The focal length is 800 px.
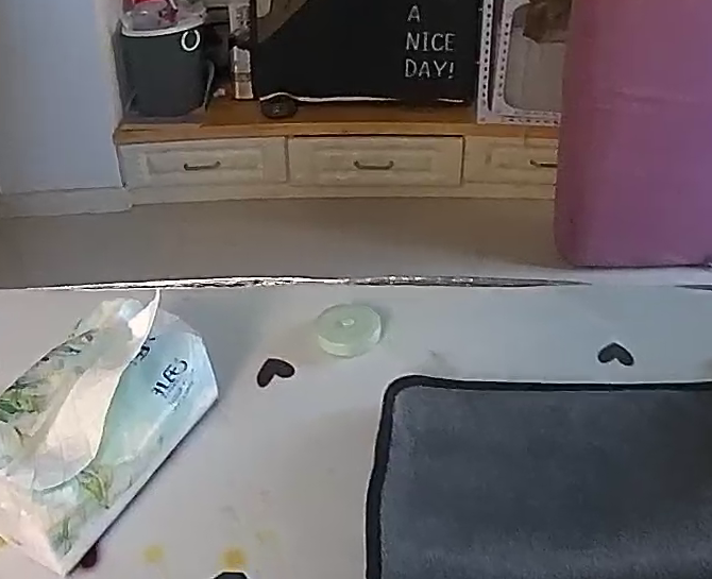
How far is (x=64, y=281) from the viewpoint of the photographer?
2.013 metres

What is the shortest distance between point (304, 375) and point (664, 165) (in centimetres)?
150.9

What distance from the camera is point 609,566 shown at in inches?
15.68

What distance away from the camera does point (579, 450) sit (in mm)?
485

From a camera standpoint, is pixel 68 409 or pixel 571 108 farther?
pixel 571 108

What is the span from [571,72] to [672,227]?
47.7 cm

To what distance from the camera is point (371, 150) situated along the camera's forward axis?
7.027 ft

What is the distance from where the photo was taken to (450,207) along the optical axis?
7.209 ft

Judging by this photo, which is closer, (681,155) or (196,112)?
(681,155)

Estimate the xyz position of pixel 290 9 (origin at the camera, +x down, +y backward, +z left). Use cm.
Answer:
(-74.6, -202.8, 19.7)

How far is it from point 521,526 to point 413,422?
10.4 cm

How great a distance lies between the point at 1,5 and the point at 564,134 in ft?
5.106

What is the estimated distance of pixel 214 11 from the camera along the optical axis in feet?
7.336

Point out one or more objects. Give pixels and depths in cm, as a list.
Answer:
- towel (599, 488): 45.8 cm

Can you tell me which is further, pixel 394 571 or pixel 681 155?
pixel 681 155

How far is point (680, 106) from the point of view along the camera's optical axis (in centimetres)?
174.0

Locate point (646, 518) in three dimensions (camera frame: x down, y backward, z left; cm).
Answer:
(13.5, -43.2, -17.0)

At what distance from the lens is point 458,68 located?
6.782 ft
